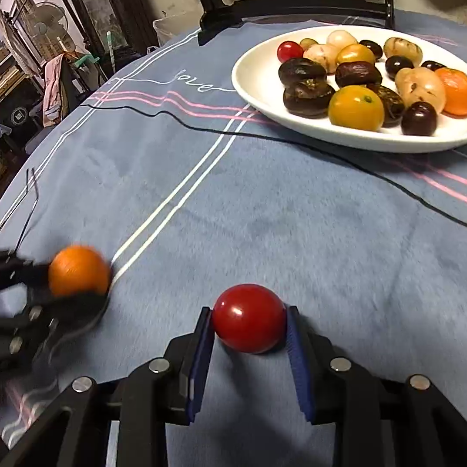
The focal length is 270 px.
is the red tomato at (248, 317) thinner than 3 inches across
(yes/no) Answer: yes
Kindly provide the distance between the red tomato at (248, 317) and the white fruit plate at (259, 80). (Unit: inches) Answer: Roughly 9.1 inches.
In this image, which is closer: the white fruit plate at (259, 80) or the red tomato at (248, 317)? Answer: It's the red tomato.
